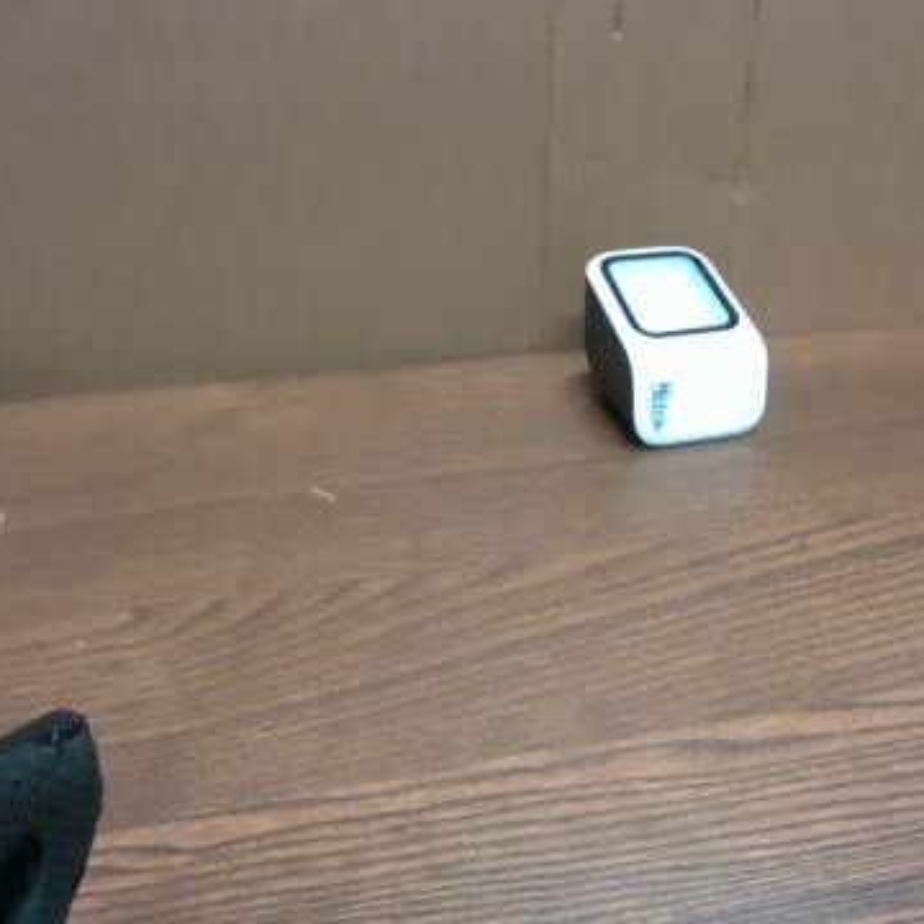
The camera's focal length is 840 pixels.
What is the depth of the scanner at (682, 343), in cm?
54.2
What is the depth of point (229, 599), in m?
0.39
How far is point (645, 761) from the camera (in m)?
0.31
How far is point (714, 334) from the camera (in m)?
0.51
